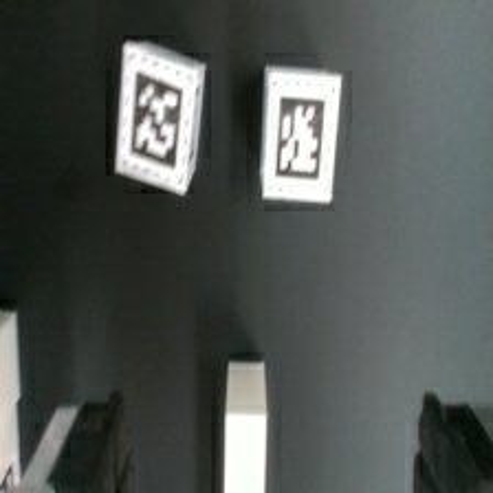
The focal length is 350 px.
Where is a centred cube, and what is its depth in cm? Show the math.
Pixel: (300, 104)
Opposite edges: (263, 132), (335, 137)
Apparent size = √((335 - 263)² + (137 - 132)²) = 72 px
Real size ≈ 3.2 cm
Distance from the camera = focal length · real size / apparent size = 350 · 3.2 / 72 = 15.6 cm
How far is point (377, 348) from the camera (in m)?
0.206
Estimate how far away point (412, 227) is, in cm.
19.4
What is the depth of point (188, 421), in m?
0.211
